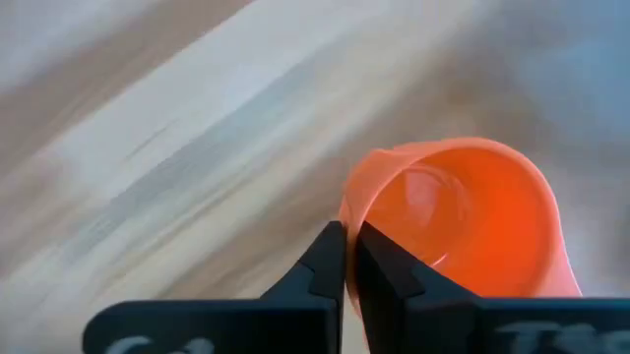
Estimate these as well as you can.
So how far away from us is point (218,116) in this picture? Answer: 19.8 cm
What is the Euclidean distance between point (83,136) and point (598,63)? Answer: 35.6 cm
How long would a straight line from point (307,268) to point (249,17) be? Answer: 18.2 cm
